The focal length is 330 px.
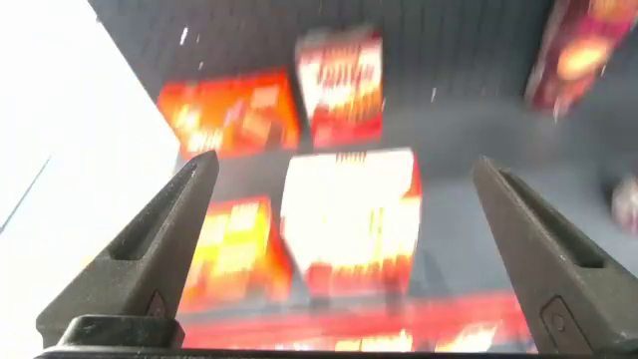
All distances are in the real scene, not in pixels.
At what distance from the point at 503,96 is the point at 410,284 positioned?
34.6cm

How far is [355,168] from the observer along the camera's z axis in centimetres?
24.8

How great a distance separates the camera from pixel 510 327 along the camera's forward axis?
1.059 feet

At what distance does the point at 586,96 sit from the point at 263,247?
1.683 ft

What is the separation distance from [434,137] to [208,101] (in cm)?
31.7

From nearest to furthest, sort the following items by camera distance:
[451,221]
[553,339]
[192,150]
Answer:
1. [553,339]
2. [451,221]
3. [192,150]

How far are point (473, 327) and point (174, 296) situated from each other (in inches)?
12.68

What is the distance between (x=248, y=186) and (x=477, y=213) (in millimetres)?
295

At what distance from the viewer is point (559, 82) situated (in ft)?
1.383

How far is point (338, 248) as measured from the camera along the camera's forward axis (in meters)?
0.267

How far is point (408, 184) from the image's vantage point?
23.1 centimetres

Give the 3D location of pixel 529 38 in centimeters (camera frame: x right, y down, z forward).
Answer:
(28.4, -19.6, 43.8)

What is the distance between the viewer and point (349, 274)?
311 mm

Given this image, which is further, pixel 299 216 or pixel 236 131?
pixel 236 131

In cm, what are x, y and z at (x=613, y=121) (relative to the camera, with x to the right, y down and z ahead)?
(39.5, -8.2, 43.4)

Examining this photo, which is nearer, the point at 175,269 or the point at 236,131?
the point at 175,269

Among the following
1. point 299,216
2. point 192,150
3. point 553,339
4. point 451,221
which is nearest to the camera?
point 553,339

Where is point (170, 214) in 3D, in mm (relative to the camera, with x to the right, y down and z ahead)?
(-40, 9, 87)

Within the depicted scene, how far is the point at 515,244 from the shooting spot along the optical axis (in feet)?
0.306

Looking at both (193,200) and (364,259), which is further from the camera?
(364,259)

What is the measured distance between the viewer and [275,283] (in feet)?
1.108

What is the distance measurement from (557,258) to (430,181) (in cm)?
34.9

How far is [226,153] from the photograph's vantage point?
0.508m
